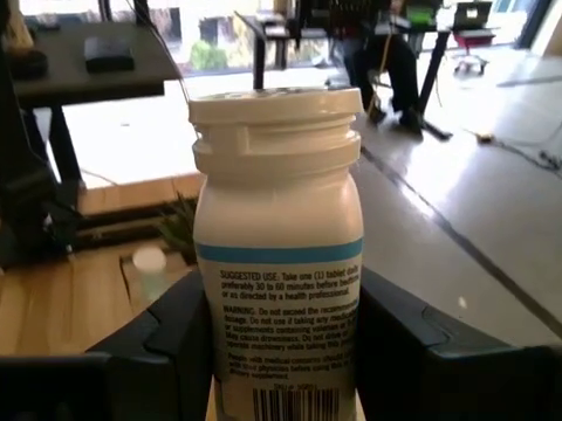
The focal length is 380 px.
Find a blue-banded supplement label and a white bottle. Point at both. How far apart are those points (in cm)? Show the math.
Blue-banded supplement label: at (282, 291), depth ≈ 7.6 cm
White bottle: at (279, 228), depth ≈ 7.3 cm
Difference in the image plane ≈ 1.3 cm
Depth difference = 7.6 - 7.3 = 0.3 cm
Total distance = √(difference in the image plane² + depth difference²) = √(1.3² + 0.3²) = 1.3 cm
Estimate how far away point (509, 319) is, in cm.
152.6
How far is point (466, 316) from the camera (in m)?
1.54
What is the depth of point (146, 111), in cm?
303.4
